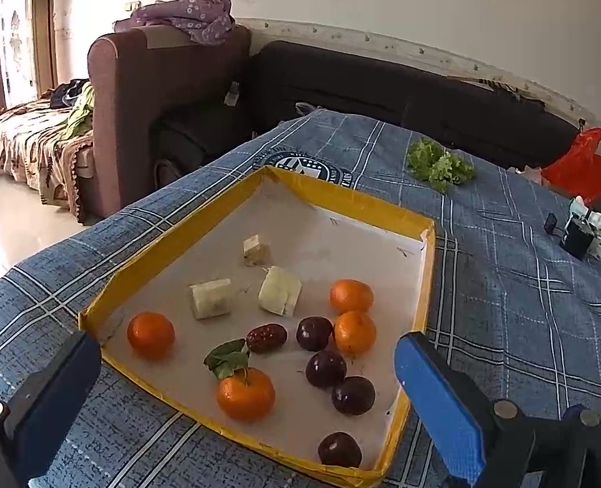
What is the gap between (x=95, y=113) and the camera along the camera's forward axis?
3.910 feet

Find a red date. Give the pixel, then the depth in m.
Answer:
(267,337), 0.252 m

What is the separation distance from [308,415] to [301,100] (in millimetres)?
1604

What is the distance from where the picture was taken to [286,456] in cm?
16.0

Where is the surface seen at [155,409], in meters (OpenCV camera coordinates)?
(-0.091, 0.110, 0.197)

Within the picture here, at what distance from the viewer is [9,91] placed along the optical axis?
1978 mm

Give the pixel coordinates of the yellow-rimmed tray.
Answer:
[159,383]

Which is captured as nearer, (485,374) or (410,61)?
(485,374)

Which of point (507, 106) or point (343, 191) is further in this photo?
point (507, 106)

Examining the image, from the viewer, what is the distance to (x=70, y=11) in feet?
6.68

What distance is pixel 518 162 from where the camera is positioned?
1364mm

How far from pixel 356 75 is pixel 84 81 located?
1832 millimetres

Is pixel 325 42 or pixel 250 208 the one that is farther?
pixel 325 42

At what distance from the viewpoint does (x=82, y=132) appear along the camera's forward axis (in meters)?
1.46

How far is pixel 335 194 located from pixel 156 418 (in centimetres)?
32.2

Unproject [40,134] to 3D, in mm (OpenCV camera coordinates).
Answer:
(-1395, -600, 1440)

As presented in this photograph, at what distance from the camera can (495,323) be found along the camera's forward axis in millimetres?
321

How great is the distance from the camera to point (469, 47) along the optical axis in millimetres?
1411
